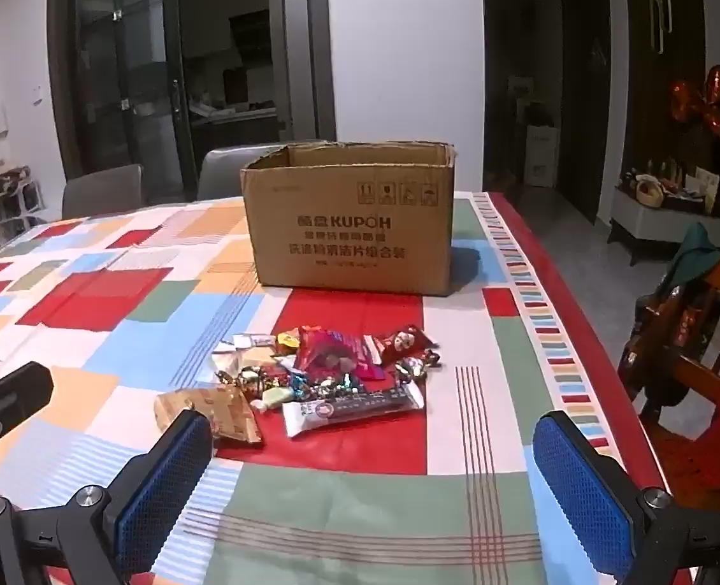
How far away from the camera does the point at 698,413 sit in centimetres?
97.6

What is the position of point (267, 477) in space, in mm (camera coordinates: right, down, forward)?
(-66, 131, 252)

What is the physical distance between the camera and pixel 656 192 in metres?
1.728

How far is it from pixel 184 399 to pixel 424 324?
0.244 metres

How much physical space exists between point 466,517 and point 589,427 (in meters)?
0.129

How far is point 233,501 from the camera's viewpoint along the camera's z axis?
233 mm

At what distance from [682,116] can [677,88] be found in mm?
187

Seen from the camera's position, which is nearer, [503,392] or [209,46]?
[503,392]

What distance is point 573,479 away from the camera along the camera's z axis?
0.257 ft

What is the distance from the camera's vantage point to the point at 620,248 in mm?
2210

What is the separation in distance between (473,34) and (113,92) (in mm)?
1741

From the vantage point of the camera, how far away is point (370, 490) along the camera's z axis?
9.45 inches

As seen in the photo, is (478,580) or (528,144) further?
(528,144)

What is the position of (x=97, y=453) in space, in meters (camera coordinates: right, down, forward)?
(-0.225, 0.136, 0.260)

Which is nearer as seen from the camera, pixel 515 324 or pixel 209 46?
pixel 515 324

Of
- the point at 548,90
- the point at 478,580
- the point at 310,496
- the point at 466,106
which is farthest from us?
the point at 548,90

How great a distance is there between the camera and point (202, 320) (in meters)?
0.432

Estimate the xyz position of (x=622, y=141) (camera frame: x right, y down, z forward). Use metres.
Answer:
(1.711, -1.002, 2.022)

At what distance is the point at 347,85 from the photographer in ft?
4.589

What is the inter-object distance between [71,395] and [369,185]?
385 millimetres

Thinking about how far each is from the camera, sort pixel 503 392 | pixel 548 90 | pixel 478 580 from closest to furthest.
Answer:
1. pixel 478 580
2. pixel 503 392
3. pixel 548 90

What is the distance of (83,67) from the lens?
1.472 m

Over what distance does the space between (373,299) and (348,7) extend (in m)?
1.353
